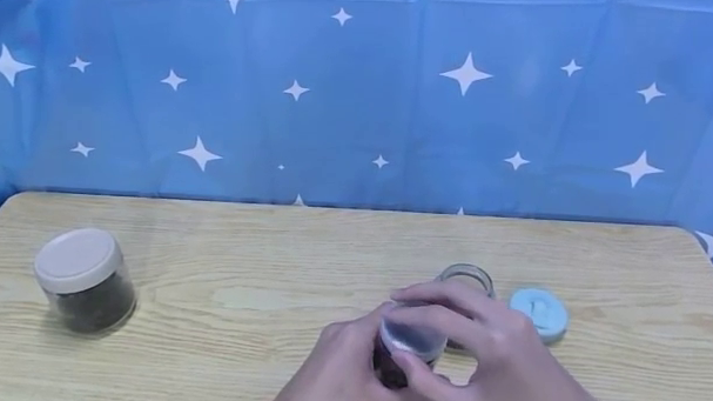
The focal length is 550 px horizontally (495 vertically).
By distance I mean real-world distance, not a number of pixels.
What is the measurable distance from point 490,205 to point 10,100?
0.671 metres

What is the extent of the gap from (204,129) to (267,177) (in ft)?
0.384

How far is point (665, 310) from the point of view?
0.712 meters

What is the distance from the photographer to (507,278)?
731mm

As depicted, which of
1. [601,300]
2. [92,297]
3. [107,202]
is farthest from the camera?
[107,202]

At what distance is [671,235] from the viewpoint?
800 mm

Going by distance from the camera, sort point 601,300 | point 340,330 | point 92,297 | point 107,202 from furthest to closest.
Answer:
1. point 107,202
2. point 601,300
3. point 92,297
4. point 340,330

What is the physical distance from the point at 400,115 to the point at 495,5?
0.194 metres

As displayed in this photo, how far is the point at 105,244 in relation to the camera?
2.021ft

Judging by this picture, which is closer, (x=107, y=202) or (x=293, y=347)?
(x=293, y=347)

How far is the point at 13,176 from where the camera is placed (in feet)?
2.629

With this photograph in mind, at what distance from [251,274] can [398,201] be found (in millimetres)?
235

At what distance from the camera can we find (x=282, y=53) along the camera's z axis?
0.654 meters

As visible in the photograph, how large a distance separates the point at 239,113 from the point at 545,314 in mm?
461

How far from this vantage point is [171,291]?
27.76 inches

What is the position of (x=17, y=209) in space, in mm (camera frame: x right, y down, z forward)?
(-483, 13, 805)

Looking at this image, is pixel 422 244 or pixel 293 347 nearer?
pixel 293 347

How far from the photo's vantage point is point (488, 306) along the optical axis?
1.438 feet

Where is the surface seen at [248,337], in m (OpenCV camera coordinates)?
(-0.122, 0.168, 0.668)

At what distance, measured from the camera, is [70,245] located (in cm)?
61.1

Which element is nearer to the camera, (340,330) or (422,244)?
(340,330)

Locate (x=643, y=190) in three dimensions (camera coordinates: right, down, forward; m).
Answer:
(0.400, -0.016, 0.779)

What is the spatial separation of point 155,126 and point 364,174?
0.294 metres
